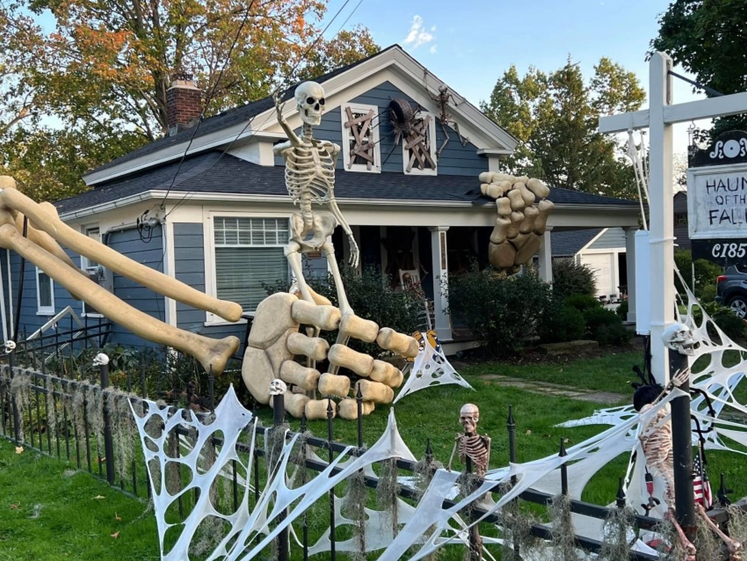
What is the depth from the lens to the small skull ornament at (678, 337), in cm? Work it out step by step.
Edge pixels: (663, 332), (699, 345)
Physical size parallel to the image plane ~ 14.3 cm
Size in the image = sqrt((699 - 663)**2 + (345 - 332)**2) = 38 px
Focal length ~ 700 px
Depth = focal length * physical size / size in the image = 700 * 14.3 / 38 = 263.4 cm
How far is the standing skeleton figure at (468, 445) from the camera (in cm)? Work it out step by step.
Edge pixels: (467, 403), (482, 478)
Physical size parallel to the image plane ~ 36.7 cm
Size in the image = sqrt((482 - 467)**2 + (478 - 403)**2) = 76 px
Depth = focal length * physical size / size in the image = 700 * 36.7 / 76 = 338.0 cm
